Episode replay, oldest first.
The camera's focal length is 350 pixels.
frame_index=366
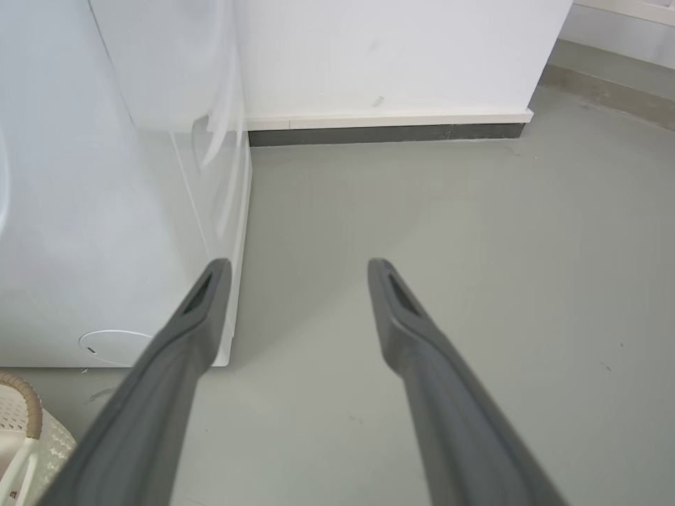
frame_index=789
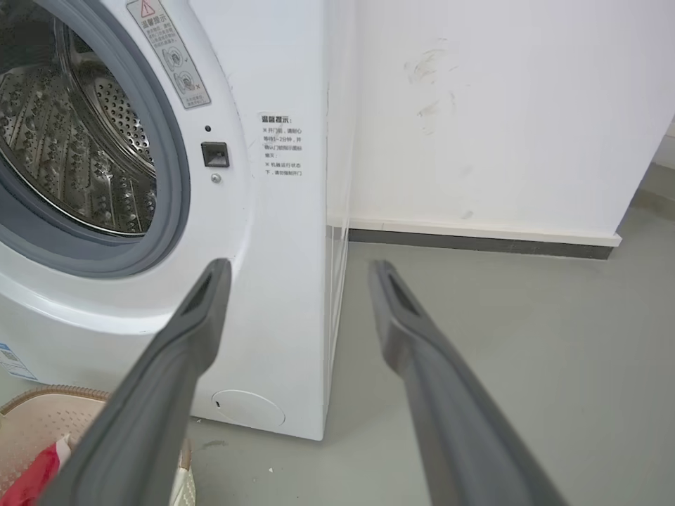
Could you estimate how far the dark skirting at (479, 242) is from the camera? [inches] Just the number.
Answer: 39.0
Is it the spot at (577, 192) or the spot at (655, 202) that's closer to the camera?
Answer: spot at (577, 192)
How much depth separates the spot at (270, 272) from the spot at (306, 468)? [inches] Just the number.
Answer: 7.8
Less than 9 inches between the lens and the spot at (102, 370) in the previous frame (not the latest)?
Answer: No.
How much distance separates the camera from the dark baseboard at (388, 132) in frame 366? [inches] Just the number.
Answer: 34.6
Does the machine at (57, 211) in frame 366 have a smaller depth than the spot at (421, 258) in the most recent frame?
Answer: Yes.
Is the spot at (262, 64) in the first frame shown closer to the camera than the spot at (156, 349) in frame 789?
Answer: No.
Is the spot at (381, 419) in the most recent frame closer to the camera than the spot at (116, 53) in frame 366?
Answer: No.
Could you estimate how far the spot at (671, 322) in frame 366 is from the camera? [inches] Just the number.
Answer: 23.3
